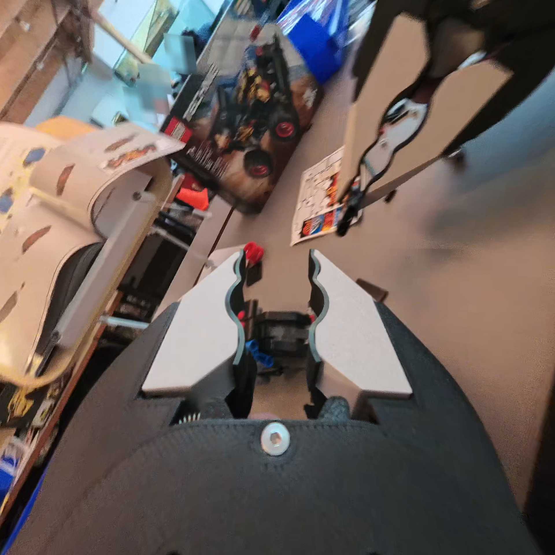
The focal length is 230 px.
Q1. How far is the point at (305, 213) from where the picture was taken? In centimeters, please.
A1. 33.0 centimeters

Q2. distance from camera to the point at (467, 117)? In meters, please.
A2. 0.128 meters

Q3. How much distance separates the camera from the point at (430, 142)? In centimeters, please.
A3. 14.0 centimeters

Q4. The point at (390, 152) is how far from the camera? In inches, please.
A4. 10.4 inches

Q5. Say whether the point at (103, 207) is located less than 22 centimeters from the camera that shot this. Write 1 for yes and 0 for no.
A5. 0

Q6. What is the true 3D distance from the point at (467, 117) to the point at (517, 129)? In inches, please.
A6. 3.9 inches

